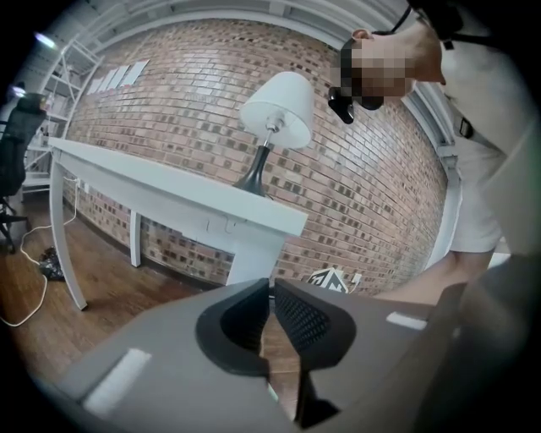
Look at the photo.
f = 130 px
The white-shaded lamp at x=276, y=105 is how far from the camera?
21.5 centimeters
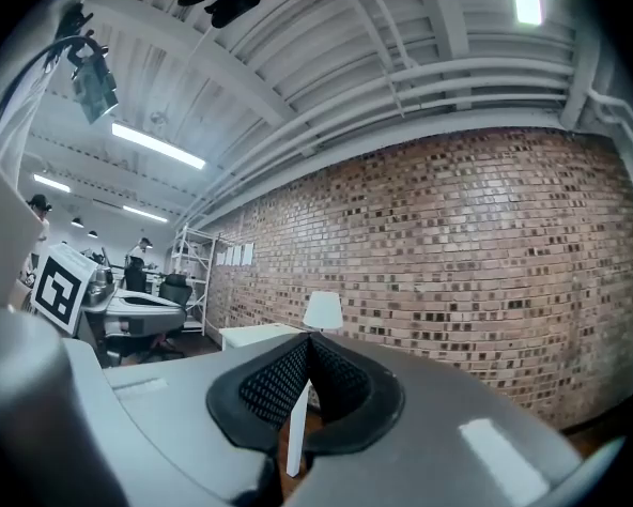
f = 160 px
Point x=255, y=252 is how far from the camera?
194.6 centimeters
